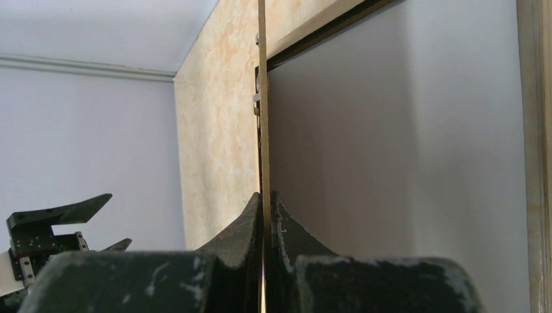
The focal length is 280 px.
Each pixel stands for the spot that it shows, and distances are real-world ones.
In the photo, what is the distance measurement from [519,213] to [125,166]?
91.6 cm

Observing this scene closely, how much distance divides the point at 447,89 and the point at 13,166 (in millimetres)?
959

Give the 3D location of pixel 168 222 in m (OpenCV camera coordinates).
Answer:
(-0.343, 0.205, 0.897)

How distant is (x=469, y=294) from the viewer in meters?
0.031

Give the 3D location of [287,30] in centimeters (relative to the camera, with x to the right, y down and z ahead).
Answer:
(1.4, -16.6, 36.3)

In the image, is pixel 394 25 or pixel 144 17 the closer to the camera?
pixel 394 25

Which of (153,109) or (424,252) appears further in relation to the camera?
(153,109)

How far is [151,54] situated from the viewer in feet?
2.635

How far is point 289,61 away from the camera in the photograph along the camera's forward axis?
35.6 centimetres

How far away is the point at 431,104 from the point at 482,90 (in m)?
0.033

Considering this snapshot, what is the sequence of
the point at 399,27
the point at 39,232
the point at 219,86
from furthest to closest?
the point at 219,86
the point at 39,232
the point at 399,27

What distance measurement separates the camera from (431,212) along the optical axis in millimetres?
212

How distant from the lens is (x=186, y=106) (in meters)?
0.793

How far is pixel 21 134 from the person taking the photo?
73.5 cm

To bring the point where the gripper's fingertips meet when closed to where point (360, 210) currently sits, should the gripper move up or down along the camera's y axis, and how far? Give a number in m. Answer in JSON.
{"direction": "down", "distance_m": 0.030}

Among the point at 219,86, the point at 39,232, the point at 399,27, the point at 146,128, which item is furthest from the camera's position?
the point at 146,128

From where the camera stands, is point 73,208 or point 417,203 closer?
point 417,203

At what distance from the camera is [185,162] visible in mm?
831

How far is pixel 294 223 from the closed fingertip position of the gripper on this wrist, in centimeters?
5.1

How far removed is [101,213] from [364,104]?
2.713 ft

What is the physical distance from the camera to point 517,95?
0.166 meters

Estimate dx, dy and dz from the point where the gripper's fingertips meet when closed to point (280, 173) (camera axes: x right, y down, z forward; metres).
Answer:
(0.009, 0.000, 0.239)

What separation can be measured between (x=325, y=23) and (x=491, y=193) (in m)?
0.209

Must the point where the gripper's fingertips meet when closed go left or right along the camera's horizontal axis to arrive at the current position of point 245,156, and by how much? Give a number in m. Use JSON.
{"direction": "left", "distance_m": 0.048}

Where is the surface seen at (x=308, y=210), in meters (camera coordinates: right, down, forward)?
(0.039, 0.063, 0.340)

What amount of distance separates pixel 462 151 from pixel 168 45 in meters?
0.772

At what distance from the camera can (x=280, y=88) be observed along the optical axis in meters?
0.379
